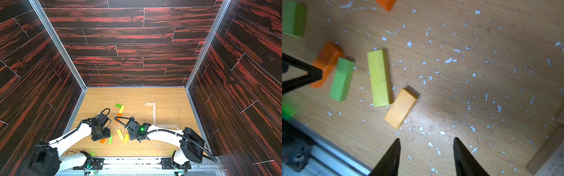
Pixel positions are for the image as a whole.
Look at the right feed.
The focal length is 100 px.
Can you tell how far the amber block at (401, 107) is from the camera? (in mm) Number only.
162
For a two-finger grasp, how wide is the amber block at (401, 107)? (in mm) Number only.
30
